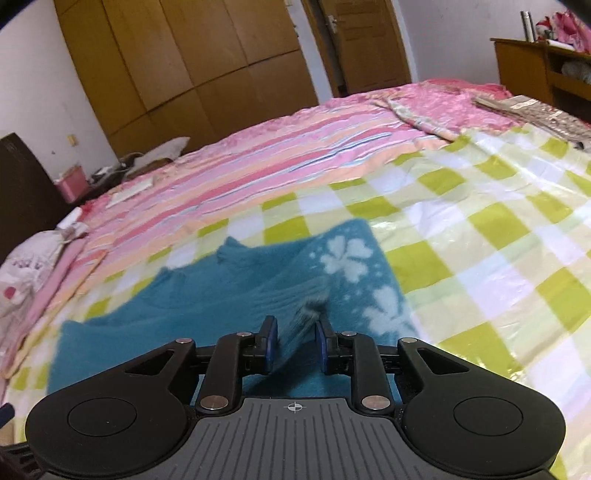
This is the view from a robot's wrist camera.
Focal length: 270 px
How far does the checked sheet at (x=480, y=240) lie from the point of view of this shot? 9.0 in.
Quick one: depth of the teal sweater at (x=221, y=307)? 9.0 in.
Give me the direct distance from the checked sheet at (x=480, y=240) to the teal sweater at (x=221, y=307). 10.0 in.
